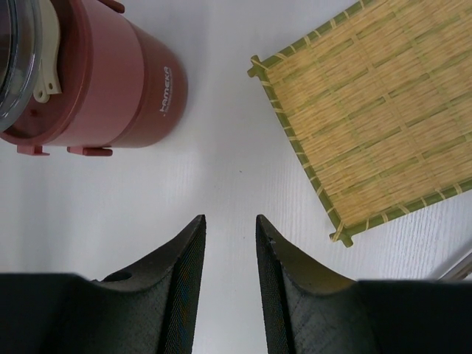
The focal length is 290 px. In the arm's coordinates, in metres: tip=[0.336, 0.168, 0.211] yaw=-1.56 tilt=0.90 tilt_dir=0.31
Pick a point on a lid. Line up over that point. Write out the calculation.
Lid: at (20, 15)
Spot straight below the gripper: (291, 192)
Error right in the picture ≈ -0.139 m
Error up in the picture ≈ 0.124 m
Picture right, in the arm's axes = (cos(yaw), sin(yaw)) = (cos(-1.56), sin(-1.56)) = (0.011, -1.000)
Picture up, in the arm's axes = (-sin(yaw), cos(yaw)) = (1.000, 0.011)
Move = error right × picture right + error up × picture up = -0.139 × (0.011, -1.000) + 0.124 × (1.000, 0.011) = (0.122, 0.140) m
New position = tip + move = (0.336, 0.168) + (0.122, 0.140) = (0.458, 0.308) m
Distance to move = √(0.122² + 0.140²) = 0.186 m
Lined up before the move (within 0.02 m)? 0.186 ≥ 0.02, so no
